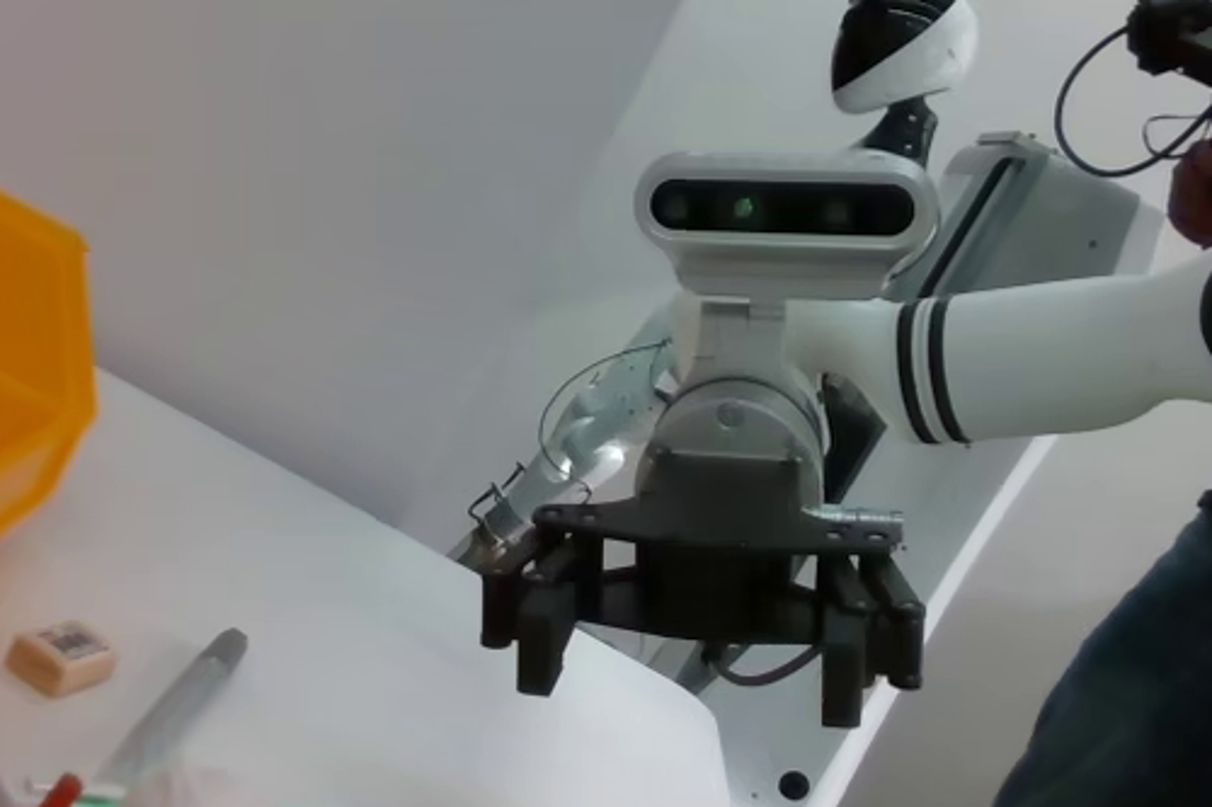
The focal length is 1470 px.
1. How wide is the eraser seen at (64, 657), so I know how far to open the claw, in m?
0.033 meters
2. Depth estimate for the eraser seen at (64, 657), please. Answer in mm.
487 millimeters
